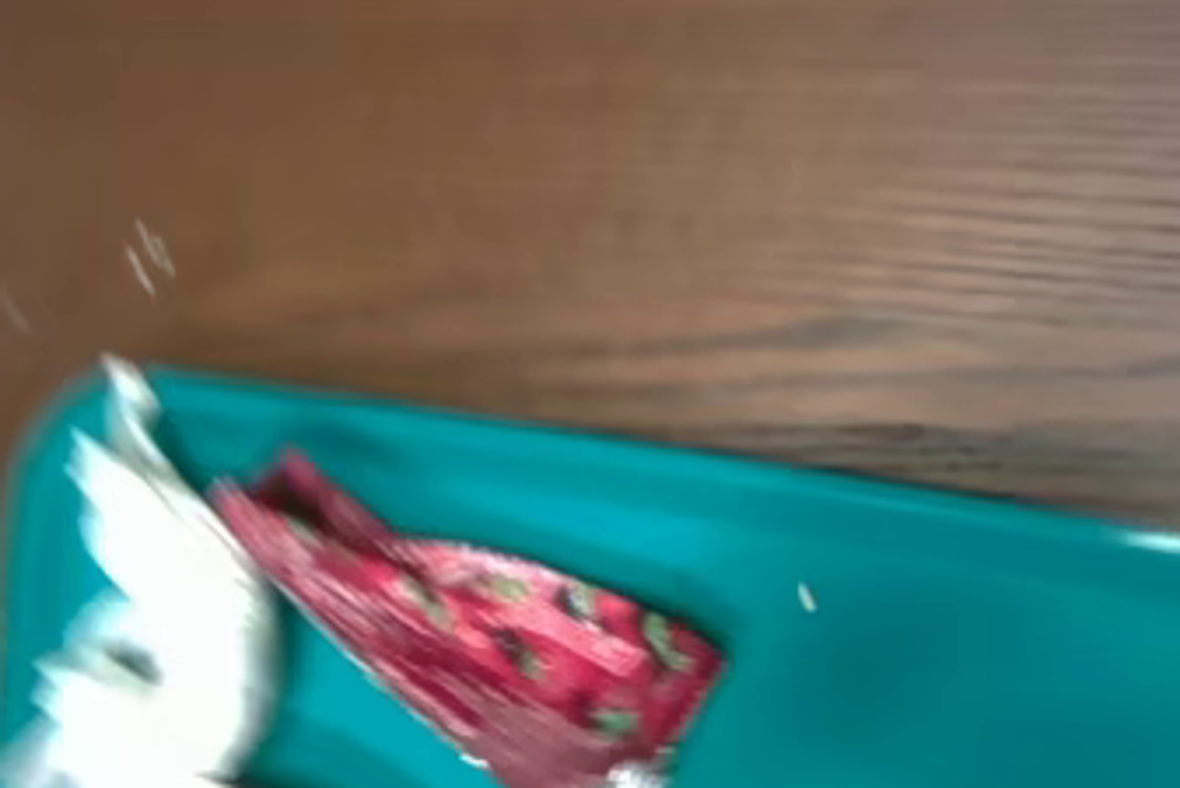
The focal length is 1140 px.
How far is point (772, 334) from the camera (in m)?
0.272
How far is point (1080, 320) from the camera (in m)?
0.246
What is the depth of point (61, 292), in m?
0.357
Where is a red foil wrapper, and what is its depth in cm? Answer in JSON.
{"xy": [554, 674], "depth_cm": 27.9}
